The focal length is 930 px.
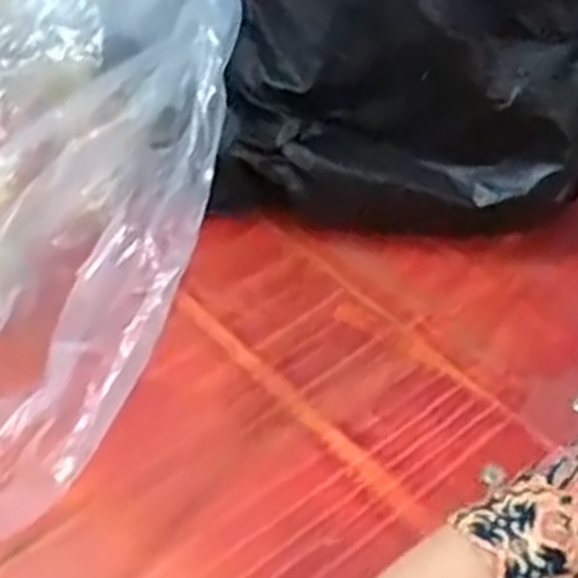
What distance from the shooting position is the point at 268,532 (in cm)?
42.0

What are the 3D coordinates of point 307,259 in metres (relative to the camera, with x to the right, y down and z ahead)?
(0.011, -0.017, 0.544)

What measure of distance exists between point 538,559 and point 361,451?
149 millimetres

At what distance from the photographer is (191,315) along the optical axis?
509mm

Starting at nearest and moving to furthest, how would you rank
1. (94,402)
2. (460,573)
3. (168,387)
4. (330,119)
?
(460,573) < (94,402) < (168,387) < (330,119)

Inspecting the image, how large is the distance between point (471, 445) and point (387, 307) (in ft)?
0.337

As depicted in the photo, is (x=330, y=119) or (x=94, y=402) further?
(x=330, y=119)

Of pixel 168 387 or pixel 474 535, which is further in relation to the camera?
pixel 168 387

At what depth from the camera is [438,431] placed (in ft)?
1.509

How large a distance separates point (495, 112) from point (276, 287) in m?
0.155

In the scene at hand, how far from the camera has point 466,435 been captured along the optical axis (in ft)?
1.504

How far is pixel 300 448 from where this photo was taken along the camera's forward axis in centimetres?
45.1

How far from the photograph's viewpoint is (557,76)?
509mm

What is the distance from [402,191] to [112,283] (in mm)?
178

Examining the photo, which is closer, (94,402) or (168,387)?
(94,402)

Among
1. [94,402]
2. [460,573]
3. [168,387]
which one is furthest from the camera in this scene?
[168,387]

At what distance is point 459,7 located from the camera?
0.478m

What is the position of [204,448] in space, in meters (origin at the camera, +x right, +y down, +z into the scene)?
(-0.041, 0.077, 0.453)

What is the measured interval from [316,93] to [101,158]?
0.127 metres

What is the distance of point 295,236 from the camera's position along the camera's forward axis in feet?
1.819

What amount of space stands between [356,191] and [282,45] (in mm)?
98

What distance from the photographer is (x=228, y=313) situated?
51.1 cm

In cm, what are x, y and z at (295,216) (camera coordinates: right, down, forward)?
(0.4, -4.3, 55.2)
